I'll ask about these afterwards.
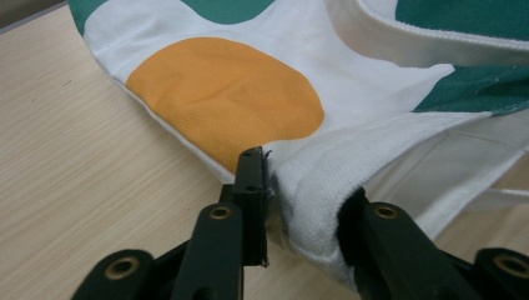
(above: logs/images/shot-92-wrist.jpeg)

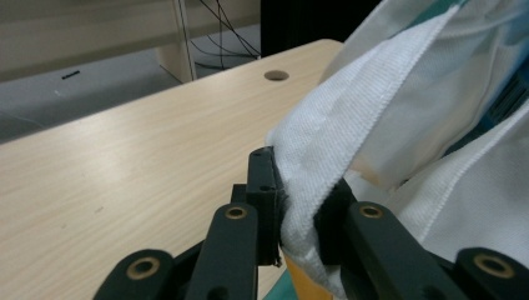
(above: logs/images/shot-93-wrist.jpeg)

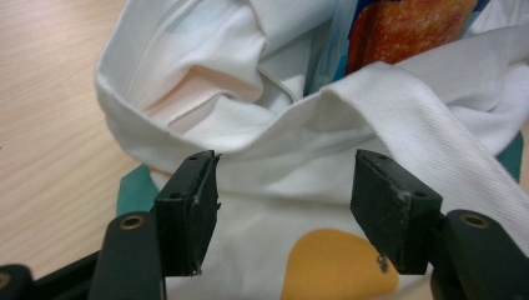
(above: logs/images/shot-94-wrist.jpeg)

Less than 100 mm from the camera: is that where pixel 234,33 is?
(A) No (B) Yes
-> A
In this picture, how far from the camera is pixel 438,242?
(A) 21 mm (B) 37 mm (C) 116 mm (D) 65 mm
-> D
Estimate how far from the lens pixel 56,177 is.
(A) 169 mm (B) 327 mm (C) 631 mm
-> A
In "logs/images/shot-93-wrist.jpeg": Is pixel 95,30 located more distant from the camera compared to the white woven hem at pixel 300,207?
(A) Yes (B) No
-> A
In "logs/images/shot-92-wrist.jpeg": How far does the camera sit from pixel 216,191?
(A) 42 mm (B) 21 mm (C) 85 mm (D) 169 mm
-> D
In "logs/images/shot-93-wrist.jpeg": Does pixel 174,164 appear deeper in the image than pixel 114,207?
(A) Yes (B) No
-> A
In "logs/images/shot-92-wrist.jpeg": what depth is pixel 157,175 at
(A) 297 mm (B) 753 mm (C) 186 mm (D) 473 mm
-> C
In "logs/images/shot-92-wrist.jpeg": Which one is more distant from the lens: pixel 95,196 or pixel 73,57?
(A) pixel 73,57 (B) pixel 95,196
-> A
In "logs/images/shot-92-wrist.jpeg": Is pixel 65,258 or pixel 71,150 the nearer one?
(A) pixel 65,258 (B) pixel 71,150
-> A
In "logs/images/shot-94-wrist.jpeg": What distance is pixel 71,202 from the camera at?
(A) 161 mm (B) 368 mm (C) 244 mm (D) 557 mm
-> A
